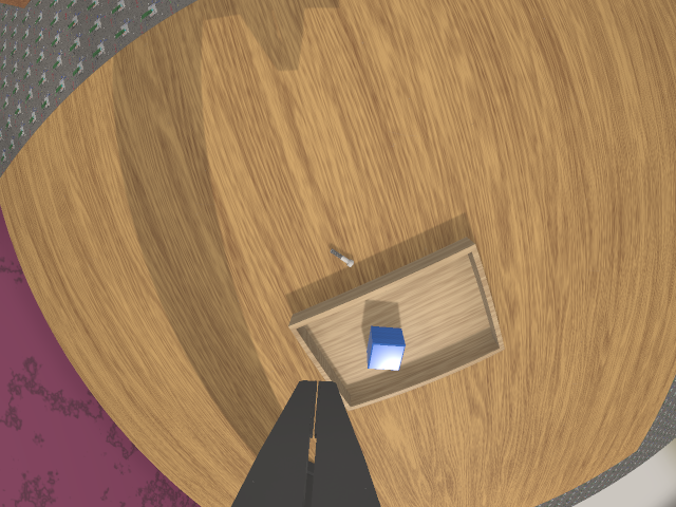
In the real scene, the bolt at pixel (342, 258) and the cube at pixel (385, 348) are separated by 8.5 cm, point to point.
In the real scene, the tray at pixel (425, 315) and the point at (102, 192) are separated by 35.1 cm, point to point.
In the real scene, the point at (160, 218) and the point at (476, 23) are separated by 33.6 cm, point to point.
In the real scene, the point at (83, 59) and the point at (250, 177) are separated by 159.0 cm, point to point.
